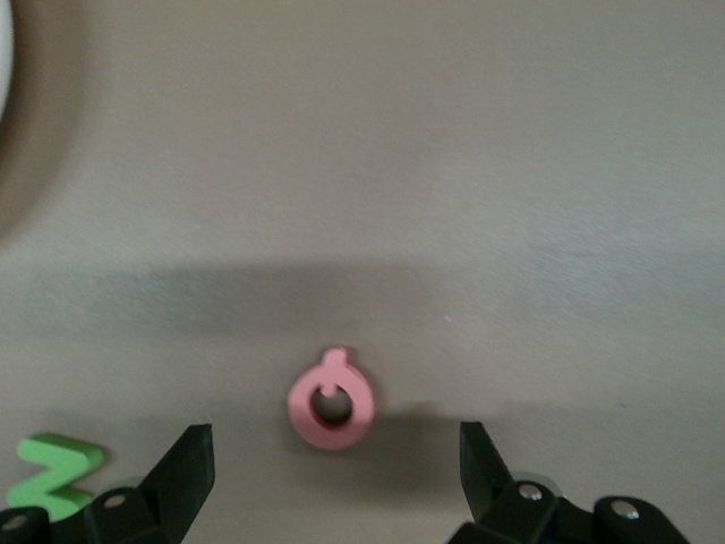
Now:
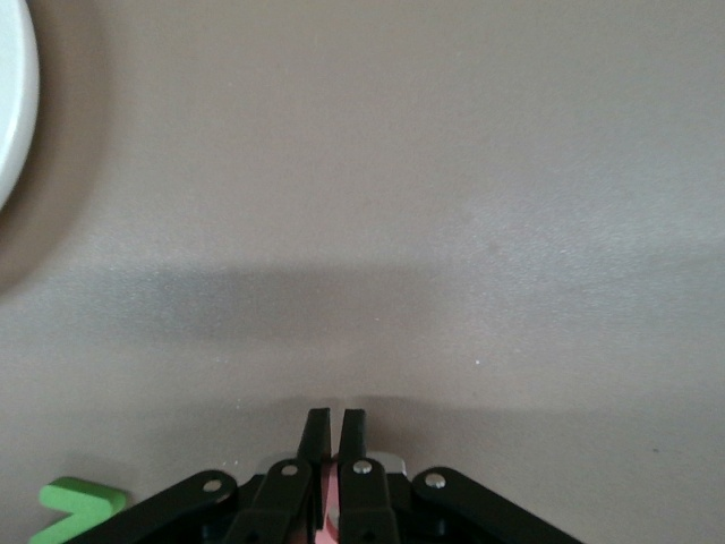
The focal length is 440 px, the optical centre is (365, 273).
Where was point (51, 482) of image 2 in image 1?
[28, 435]
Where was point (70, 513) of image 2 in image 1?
[48, 467]
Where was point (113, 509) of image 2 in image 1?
[90, 463]
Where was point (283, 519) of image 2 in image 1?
on the gripper
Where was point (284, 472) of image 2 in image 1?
on the gripper
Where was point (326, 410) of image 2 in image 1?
on the gripper
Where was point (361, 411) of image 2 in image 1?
on the gripper
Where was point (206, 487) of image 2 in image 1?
on the gripper
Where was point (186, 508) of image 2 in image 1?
on the gripper
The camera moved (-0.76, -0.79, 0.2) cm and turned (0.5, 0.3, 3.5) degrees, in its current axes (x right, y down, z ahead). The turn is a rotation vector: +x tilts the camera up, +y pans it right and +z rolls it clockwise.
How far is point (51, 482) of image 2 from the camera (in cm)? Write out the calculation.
In image 1: (28, 435)
Lens distortion: small
With the camera's turn undone = (28, 435) rotated by (-0.5, -0.3, -3.5) degrees = (34, 461)
Disparity in y = 461 - 482 = -21 px
Pixels from centre = 461 - 273 = 188 px
Depth = (focal length · move down - pixels from centre · move ahead) / disparity = (440 · (-0.79) - 188 · 0.2) / (-21) = (-347.6 - 37.6) / (-21) = -385.2 / (-21) = 18.3 cm
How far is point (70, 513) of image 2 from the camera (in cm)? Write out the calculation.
In image 1: (48, 467)
Lens distortion: small
With the camera's turn undone = (48, 467) rotated by (-0.5, -0.3, -3.5) degrees = (56, 492)
Disparity in y = 492 - 513 = -21 px
Pixels from centre = 492 - 273 = 219 px
Depth = (focal length · move down - pixels from centre · move ahead) / disparity = (440 · (-0.79) - 219 · 0.2) / (-21) = (-347.6 - 43.8) / (-21) = -391.4 / (-21) = 18.6 cm
